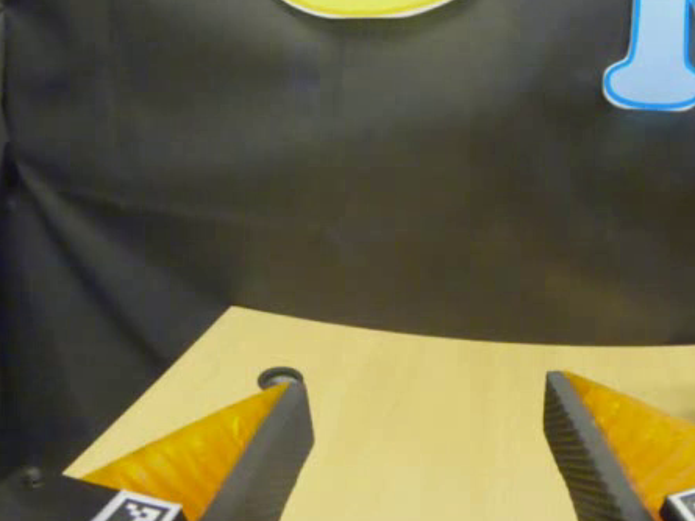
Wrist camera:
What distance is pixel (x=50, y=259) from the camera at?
Roughly 844 mm
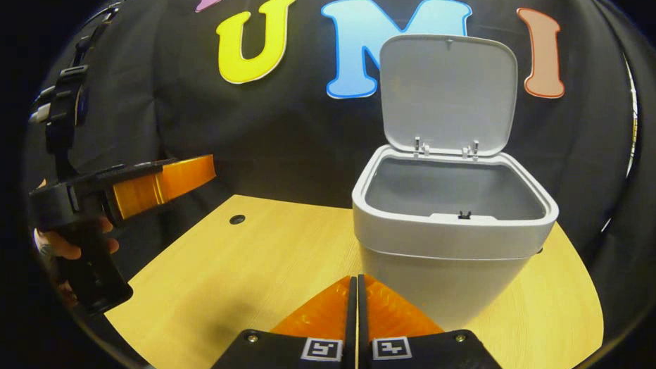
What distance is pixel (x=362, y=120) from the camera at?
Roughly 486 mm
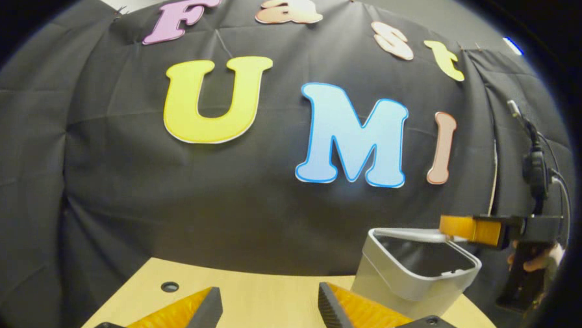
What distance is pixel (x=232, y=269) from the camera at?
Roughly 588 mm
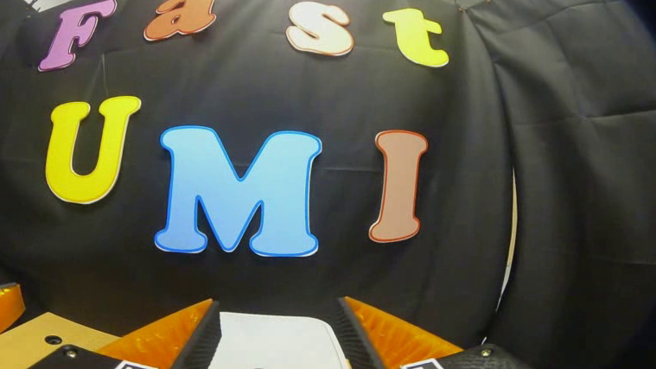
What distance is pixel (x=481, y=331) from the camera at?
Roughly 619 mm
